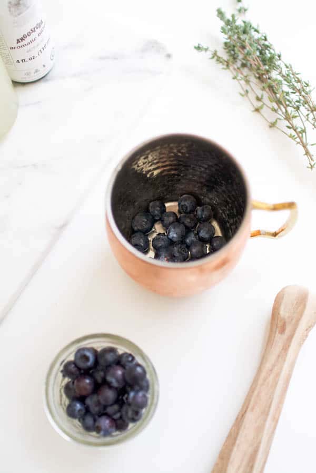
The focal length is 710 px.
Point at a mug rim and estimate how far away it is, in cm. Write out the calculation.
Position in the image: (168, 263)
Opposite edges: (105, 202), (250, 206)
Size in pixels = sqrt((250 - 105)^2 + (206 - 202)^2) = 145 px
Real size ≈ 8.8 cm
Distance from the camera = focal length * real size / size in pixels = 710 * 8.8 / 145 = 43.1 cm
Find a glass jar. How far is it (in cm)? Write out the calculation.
Position in the image: (62, 401)
Opposite edges: (52, 425), (142, 351)
Size in pixels = sqrt((142 - 52)^2 + (425 - 351)^2) = 117 px
Real size ≈ 7.2 cm
Distance from the camera = focal length * real size / size in pixels = 710 * 7.2 / 117 = 43.7 cm
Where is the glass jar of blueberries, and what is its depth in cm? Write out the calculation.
Position in the image: (101, 390)
Opposite edges: (50, 422), (149, 360)
Size in pixels = sqrt((149 - 50)^2 + (422 - 360)^2) = 117 px
Real size ≈ 7.1 cm
Distance from the camera = focal length * real size / size in pixels = 710 * 7.1 / 117 = 43.1 cm
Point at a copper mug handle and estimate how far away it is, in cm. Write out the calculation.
Position in the image: (273, 209)
Opposite edges: (250, 233), (297, 209)
Size in pixels = sqrt((297 - 250)^2 + (233 - 209)^2) = 53 px
Real size ≈ 3.4 cm
Distance from the camera = focal length * real size / size in pixels = 710 * 3.4 / 53 = 45.5 cm
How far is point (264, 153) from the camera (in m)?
0.54
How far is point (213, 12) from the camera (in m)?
0.60
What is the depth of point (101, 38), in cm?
59.4
